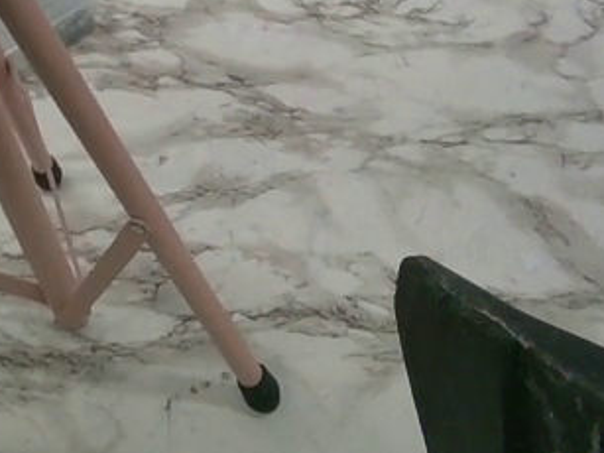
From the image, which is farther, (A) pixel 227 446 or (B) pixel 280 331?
(B) pixel 280 331

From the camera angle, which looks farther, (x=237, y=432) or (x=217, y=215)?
(x=217, y=215)

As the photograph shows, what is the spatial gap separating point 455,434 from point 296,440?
30.7cm

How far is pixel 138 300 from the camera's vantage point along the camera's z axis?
462 mm

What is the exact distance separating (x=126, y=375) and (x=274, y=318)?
0.091m

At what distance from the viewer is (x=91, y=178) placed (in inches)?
20.32

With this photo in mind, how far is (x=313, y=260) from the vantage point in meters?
0.480

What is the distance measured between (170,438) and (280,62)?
29.6 cm

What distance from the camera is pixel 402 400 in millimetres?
430

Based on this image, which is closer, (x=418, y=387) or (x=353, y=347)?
(x=418, y=387)

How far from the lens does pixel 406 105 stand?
21.89 inches

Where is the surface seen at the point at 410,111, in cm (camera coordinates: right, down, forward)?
(7.5, -8.1, 55.2)

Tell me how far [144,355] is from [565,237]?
0.262m

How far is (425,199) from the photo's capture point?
0.508m

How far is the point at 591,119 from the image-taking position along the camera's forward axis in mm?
548

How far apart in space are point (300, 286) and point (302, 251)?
2.6cm

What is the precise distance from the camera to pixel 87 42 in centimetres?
59.7

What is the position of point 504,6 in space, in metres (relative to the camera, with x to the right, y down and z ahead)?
(0.157, -0.172, 0.617)

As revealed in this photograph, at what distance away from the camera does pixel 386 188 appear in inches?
20.21

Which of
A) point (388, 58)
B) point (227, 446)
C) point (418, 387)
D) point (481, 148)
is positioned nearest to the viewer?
point (418, 387)

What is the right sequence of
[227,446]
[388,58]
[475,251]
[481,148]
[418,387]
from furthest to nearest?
[388,58], [481,148], [475,251], [227,446], [418,387]

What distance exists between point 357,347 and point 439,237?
3.64 inches

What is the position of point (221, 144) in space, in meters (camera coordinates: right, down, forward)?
(-0.057, -0.057, 0.535)
